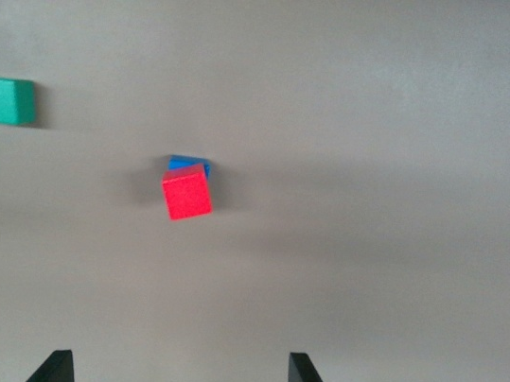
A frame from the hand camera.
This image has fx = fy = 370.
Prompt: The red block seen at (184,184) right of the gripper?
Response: no

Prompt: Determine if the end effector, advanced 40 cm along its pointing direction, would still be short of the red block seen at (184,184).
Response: no

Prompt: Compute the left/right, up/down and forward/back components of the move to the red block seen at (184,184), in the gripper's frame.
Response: left 1.4 cm / up 7.9 cm / forward 25.7 cm

